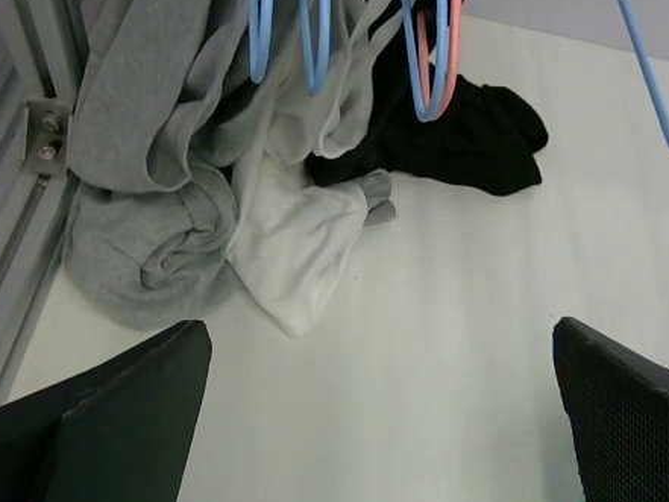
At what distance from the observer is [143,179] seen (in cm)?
39.4

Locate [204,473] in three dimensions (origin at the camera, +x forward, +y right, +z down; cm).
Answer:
(39.3, -8.6, 14.7)

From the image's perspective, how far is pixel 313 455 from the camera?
0.410 metres

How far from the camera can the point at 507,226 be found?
0.551 meters

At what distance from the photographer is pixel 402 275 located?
0.502 m

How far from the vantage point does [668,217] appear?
0.593 metres

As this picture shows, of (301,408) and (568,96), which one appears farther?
(568,96)

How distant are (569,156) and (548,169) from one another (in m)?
0.036

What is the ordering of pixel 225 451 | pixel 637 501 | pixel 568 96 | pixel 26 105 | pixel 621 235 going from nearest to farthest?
pixel 637 501
pixel 225 451
pixel 26 105
pixel 621 235
pixel 568 96

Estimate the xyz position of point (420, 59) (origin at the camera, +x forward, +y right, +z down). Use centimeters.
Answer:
(24.0, 3.5, -7.8)

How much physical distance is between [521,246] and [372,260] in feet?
0.477

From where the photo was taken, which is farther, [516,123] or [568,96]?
[568,96]

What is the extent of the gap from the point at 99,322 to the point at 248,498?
16.6 centimetres

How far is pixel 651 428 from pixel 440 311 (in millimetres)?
400

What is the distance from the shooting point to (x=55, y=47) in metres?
0.404

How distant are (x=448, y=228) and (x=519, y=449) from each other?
202 mm

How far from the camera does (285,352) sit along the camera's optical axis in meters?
0.448

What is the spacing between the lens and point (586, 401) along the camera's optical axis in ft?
0.398

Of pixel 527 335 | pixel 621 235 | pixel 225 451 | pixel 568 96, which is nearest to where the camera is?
pixel 225 451

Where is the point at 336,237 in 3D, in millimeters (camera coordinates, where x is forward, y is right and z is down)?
(469, 2, -11)

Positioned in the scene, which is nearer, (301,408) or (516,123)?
(301,408)

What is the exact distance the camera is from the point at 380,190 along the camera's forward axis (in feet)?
1.742

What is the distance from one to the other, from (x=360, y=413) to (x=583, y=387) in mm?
323
